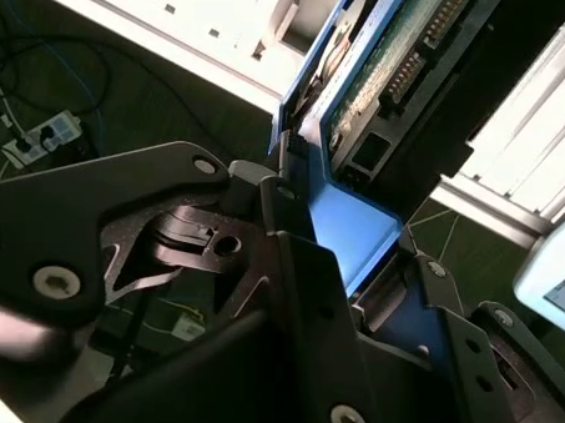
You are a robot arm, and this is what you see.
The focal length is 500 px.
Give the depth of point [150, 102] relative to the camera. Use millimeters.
Depth: 1305 millimeters.

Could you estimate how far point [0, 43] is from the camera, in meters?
Depth: 1.242 meters.

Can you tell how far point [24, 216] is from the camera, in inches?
Roughly 3.0 inches.

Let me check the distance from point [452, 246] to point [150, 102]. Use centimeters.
97.5 centimeters

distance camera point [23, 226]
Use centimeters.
It's about 7.4 centimeters away.

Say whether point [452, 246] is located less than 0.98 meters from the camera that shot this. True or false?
False.

